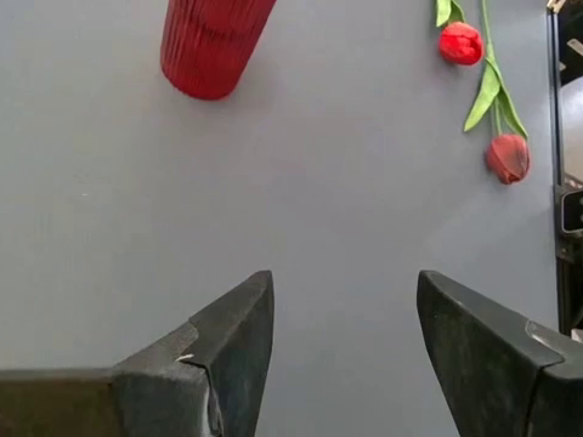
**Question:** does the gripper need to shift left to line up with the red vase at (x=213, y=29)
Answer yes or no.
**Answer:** Yes

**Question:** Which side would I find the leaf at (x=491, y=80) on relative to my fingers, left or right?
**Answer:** Right

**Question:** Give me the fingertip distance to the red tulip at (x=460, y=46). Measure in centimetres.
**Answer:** Approximately 33 cm

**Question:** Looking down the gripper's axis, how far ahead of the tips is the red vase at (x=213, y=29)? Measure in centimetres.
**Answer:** Approximately 12 cm

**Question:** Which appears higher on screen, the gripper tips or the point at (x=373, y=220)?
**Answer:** The point at (x=373, y=220)

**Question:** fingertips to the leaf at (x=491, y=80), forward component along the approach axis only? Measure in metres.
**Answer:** Approximately 0.31 m

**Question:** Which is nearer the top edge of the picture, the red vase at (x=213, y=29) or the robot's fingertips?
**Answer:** The red vase at (x=213, y=29)

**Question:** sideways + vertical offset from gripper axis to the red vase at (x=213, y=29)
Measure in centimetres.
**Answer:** Left 6 cm and up 8 cm

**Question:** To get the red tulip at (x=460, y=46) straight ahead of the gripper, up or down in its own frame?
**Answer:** Up

